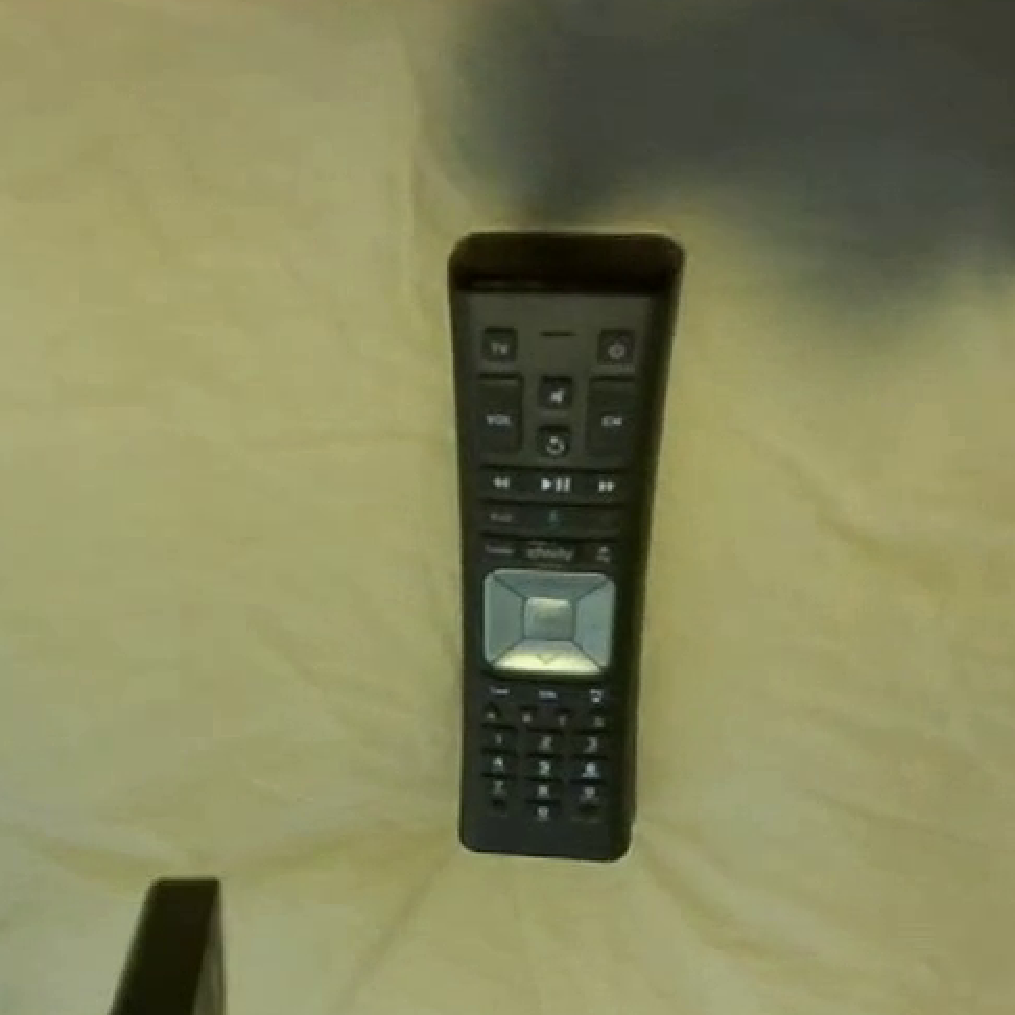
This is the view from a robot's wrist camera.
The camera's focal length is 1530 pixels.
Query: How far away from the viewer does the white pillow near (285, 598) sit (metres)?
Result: I'd estimate 0.415 m.
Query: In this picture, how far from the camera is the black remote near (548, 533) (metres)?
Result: It's about 0.365 m away.
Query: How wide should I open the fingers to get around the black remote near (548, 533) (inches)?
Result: My estimate is 1.7 in.
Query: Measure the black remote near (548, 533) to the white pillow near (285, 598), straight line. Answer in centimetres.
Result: About 8.3 cm apart.
